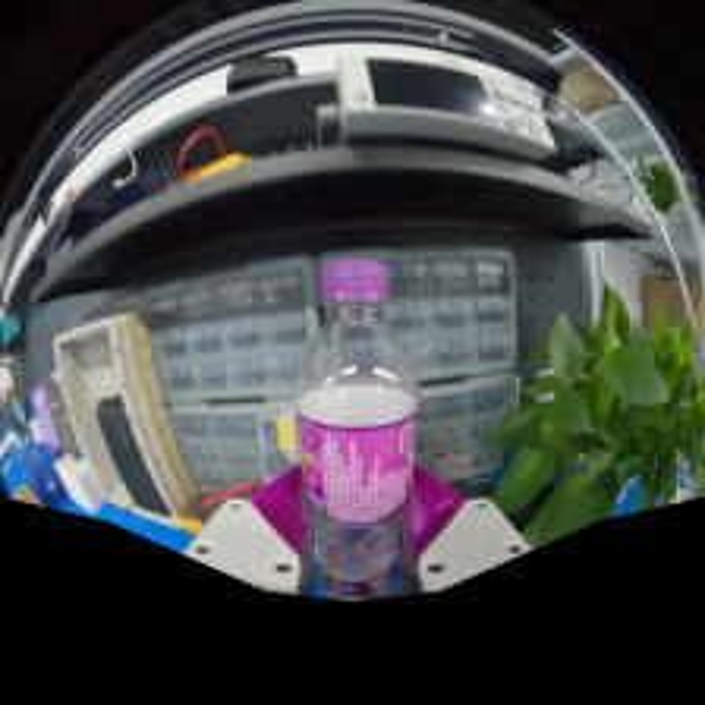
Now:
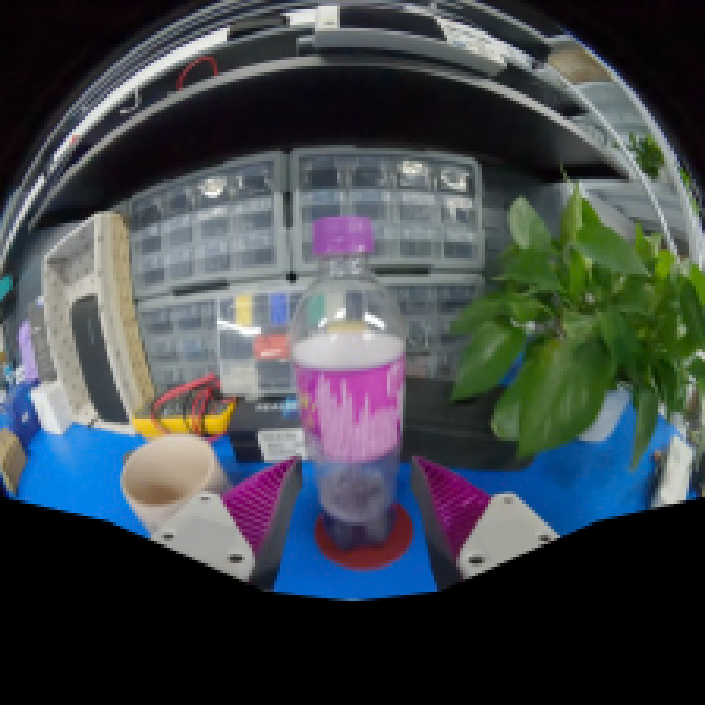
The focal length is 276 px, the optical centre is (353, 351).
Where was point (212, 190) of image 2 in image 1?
[237, 299]
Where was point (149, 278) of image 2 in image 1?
[178, 384]
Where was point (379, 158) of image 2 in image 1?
[415, 263]
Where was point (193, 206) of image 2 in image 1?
[218, 314]
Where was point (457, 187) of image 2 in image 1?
[492, 285]
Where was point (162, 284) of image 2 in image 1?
[192, 392]
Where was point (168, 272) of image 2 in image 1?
[198, 380]
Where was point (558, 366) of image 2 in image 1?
[578, 495]
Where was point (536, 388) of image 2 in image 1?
[558, 513]
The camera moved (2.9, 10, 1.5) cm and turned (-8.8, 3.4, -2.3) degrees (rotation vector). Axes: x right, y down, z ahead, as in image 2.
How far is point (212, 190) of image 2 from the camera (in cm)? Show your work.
Same point in image 1: (237, 299)
Lens distortion: too large to triangulate
Depth by eye: about 29.8 cm
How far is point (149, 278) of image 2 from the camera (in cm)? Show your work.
Same point in image 1: (178, 384)
Lens distortion: too large to triangulate
Depth by eye: about 33.1 cm
